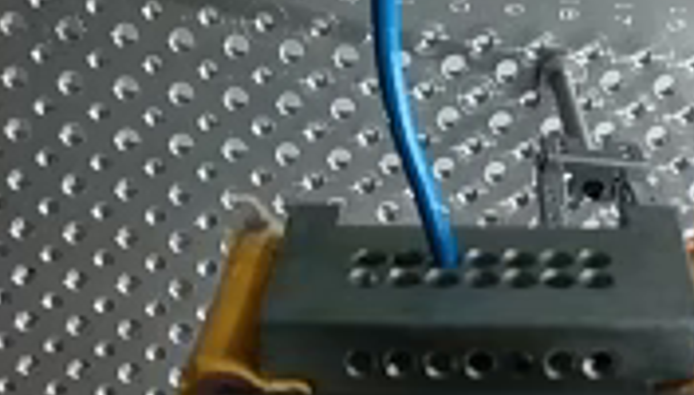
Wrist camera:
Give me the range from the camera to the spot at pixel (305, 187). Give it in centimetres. Around 49.4 cm.
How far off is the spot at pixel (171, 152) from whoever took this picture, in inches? Around 19.4 in.
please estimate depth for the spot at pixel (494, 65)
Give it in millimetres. Around 466 mm.
